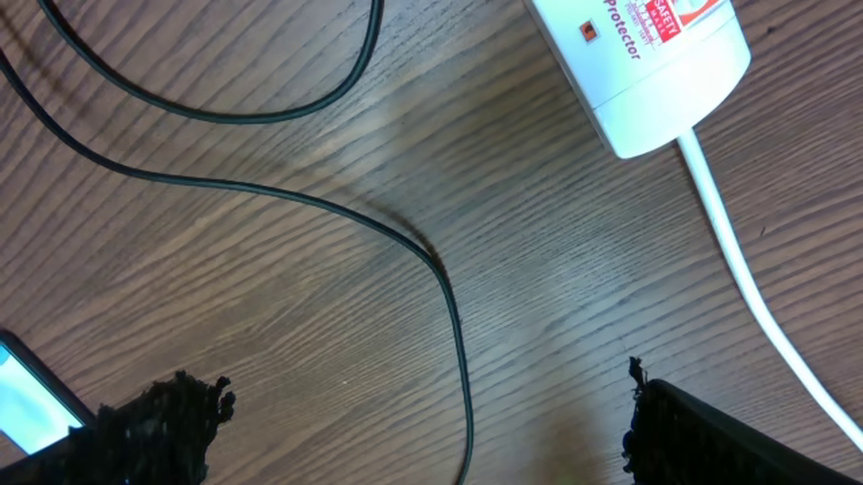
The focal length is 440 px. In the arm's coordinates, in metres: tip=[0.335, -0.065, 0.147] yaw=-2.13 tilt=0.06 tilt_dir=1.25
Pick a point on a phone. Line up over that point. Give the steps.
Phone: at (43, 410)
Where the gripper would land: (445, 181)
Gap right in the image ≈ -0.296 m
Gap up in the image ≈ -0.183 m
Image right, in the arm's axes = (cos(yaw), sin(yaw)) = (cos(-2.13), sin(-2.13)) = (-0.531, -0.848)
Image up, in the arm's axes = (-sin(yaw), cos(yaw)) = (0.848, -0.531)
Move = gap right × image right + gap up × image up = -0.296 × (-0.531, -0.848) + (-0.183) × (0.848, -0.531) = (0.002, 0.348) m
Goal = tip + move = (0.335, -0.065) + (0.002, 0.348) = (0.337, 0.283) m
Length of the move = √(0.002² + 0.348²) = 0.348 m
Lined up before moving (within 0.02 m)? 0.348 ≥ 0.02, so no
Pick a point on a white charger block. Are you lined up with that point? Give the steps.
White charger block: at (654, 55)
Where the gripper would land: (445, 181)
Gap right in the image ≈ 0.085 m
Gap up in the image ≈ 0.065 m
Image right, in the arm's axes = (cos(yaw), sin(yaw)) = (cos(-2.13), sin(-2.13)) = (-0.531, -0.848)
Image up, in the arm's axes = (-sin(yaw), cos(yaw)) = (0.848, -0.531)
Move = gap right × image right + gap up × image up = 0.085 × (-0.531, -0.848) + 0.065 × (0.848, -0.531) = (0.010, -0.107) m
Goal = tip + move = (0.335, -0.065) + (0.010, -0.107) = (0.345, -0.172) m
Length of the move = √(0.010² + (-0.107)²) = 0.107 m
Lined up (within 0.02 m)? 0.107 ≥ 0.02, so no
